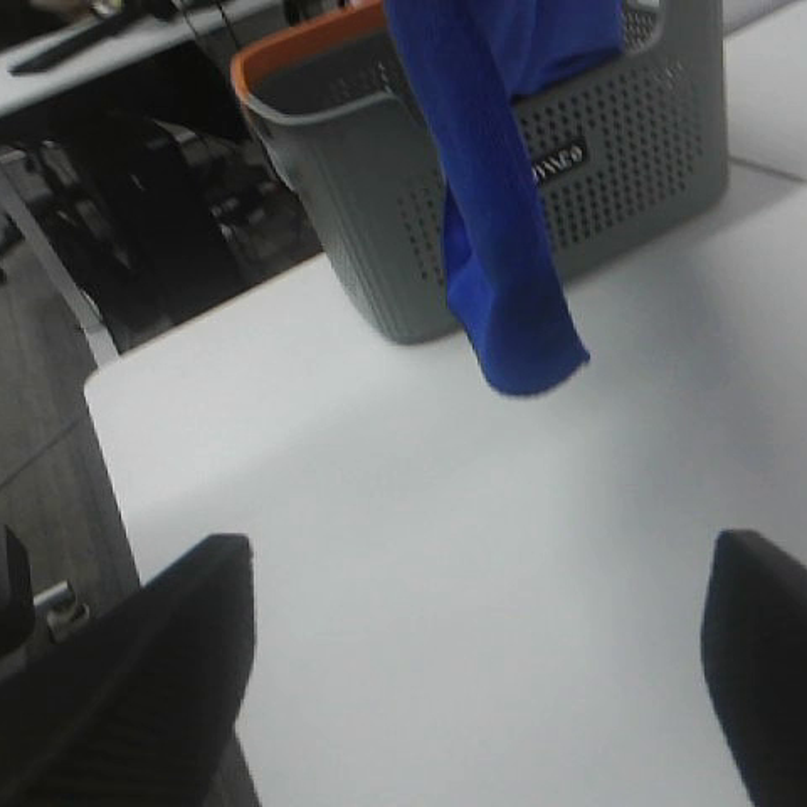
(1) Please state the horizontal and vertical adjustment that aligns the gripper's axis with the grey basket at (x=612, y=168).
Solution: Aligning the claw with the grey basket at (x=612, y=168) in the gripper's own frame takes 3.7 inches right and 0.2 inches up.
(2) Measured only along the gripper's pointing direction, how far away from the fingertips is the grey basket at (x=612, y=168)?
Solution: Only counting the approach direction, the grey basket at (x=612, y=168) is forward of the fingertip plane by 17.2 inches.
